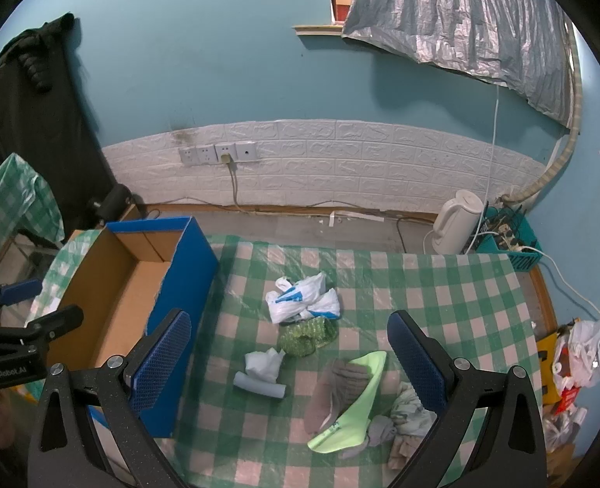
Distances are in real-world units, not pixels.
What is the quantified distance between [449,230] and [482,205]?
16.4 cm

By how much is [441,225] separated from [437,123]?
0.36m

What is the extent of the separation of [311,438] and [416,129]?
0.86 m

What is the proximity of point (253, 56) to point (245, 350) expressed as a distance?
768 mm

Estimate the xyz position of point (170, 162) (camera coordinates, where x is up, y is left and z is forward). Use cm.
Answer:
(35.6, 55.7, 88.9)

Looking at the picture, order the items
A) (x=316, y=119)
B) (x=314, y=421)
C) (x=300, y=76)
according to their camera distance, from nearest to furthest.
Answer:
(x=314, y=421) < (x=300, y=76) < (x=316, y=119)

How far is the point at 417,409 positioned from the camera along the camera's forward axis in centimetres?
21.6

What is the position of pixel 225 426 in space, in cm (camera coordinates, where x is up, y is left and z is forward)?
(-23.4, 9.1, 23.1)

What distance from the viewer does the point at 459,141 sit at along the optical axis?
0.67 m

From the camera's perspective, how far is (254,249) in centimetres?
41.2

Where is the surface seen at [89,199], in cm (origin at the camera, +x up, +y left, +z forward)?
(22.0, 102.1, 82.1)

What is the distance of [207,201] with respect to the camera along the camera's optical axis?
3.437ft

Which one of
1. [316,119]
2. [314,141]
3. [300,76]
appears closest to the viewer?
[300,76]

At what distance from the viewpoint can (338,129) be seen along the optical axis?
733 millimetres

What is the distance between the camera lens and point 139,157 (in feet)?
2.85

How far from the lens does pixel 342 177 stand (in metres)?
0.88

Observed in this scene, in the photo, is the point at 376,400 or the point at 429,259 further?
the point at 429,259

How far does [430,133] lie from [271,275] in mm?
719

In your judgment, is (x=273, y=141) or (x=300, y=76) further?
(x=273, y=141)

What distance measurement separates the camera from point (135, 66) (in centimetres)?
54.5

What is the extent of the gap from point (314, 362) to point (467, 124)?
867 mm

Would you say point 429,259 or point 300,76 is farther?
point 300,76

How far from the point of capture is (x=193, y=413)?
23.6 cm
